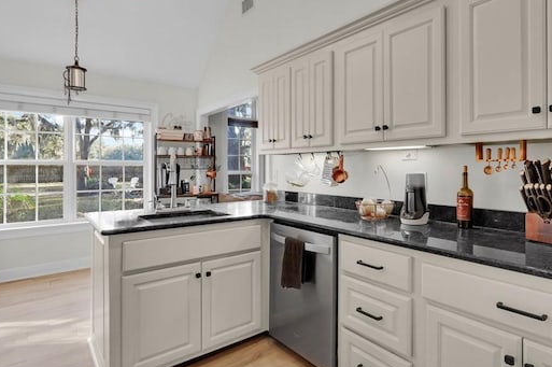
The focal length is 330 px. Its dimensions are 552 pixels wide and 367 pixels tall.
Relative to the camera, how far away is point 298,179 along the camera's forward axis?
3208 millimetres

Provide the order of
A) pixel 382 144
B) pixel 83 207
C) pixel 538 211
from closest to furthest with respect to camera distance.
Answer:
pixel 538 211 < pixel 382 144 < pixel 83 207

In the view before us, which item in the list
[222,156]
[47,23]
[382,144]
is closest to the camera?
[382,144]

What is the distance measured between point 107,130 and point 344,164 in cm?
361

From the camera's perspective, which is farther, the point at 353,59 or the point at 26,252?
the point at 26,252

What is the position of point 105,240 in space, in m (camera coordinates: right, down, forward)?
(-0.92, 0.31, 1.90)

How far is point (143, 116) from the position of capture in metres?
4.96

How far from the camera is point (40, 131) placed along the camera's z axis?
4.36 m

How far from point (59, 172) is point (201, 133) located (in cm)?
185

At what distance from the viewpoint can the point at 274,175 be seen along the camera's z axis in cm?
355

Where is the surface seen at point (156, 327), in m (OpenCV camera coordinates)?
(-0.69, 0.84, 2.05)

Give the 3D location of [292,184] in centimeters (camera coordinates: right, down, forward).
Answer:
(17, 1, 326)

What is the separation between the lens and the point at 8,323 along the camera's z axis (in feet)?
9.78

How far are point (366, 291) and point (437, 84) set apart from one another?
45.8 inches

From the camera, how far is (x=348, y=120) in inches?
87.6

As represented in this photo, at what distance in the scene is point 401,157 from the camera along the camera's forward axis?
7.51 ft

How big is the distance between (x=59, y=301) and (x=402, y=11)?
3.86m

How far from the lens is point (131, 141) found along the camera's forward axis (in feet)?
16.4

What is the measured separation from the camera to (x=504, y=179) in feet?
5.71

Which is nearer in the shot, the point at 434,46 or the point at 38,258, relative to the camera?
the point at 434,46

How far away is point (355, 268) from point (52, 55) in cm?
438

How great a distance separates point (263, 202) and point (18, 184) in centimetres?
313

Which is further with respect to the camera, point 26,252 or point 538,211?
point 26,252
